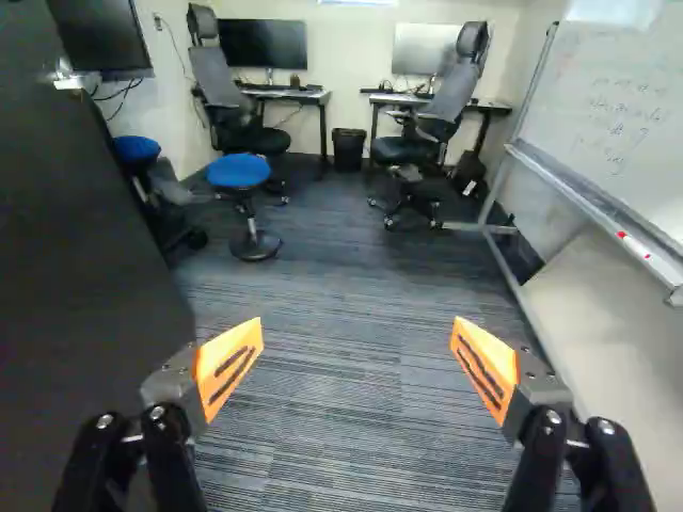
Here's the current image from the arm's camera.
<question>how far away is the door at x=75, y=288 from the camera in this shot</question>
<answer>53.5 cm</answer>
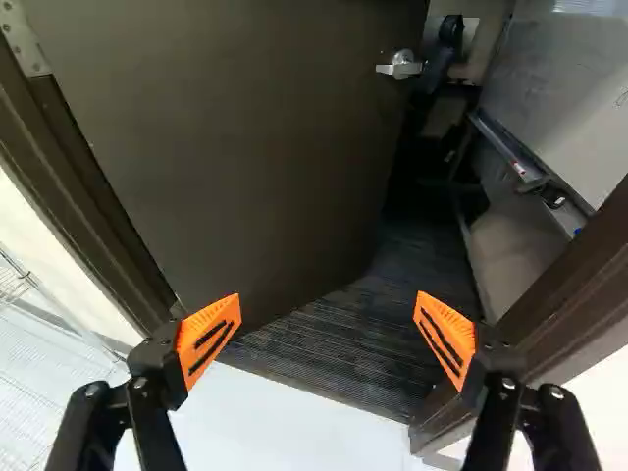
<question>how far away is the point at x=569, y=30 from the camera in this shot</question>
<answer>86.4 cm</answer>
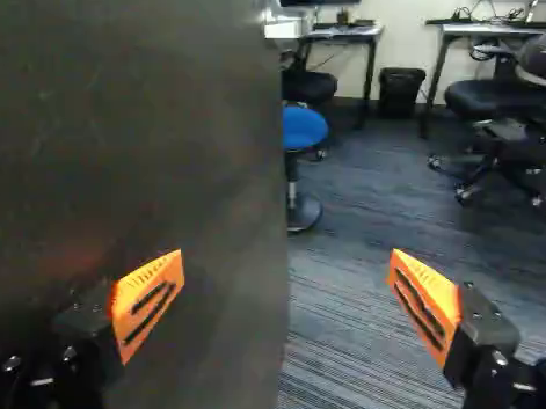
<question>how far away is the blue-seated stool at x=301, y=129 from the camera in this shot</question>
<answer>117.1 cm</answer>
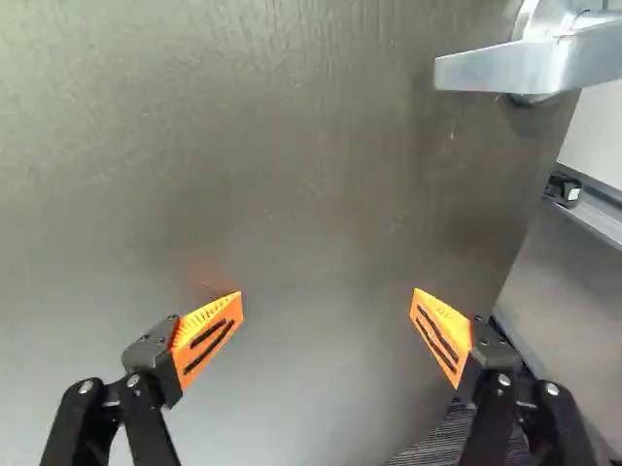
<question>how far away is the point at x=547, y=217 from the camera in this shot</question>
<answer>77.5 cm</answer>
